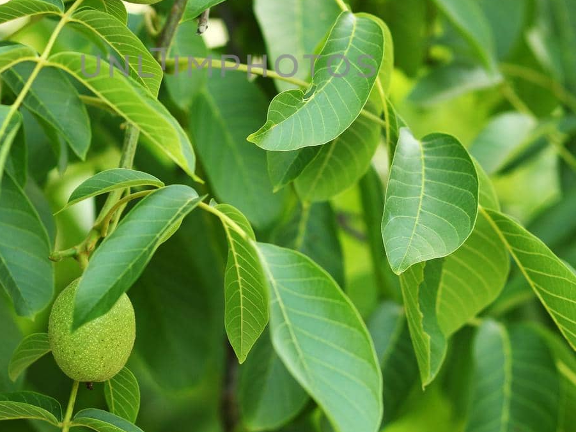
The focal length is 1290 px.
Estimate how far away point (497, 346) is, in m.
0.801
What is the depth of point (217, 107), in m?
0.811
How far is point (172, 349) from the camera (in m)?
0.856
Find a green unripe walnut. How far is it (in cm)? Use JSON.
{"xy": [91, 339], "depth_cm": 60.7}
